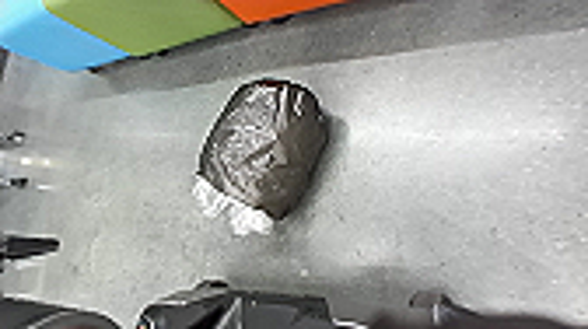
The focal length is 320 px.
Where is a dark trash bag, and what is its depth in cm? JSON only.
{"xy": [267, 141], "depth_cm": 74.2}
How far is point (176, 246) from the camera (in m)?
1.103
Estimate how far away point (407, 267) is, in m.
0.703
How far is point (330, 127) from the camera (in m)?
0.872
